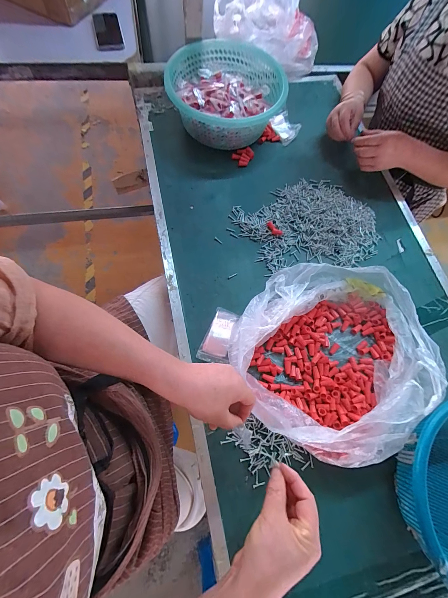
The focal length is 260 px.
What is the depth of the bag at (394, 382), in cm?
45.2
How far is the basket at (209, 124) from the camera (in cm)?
63.0
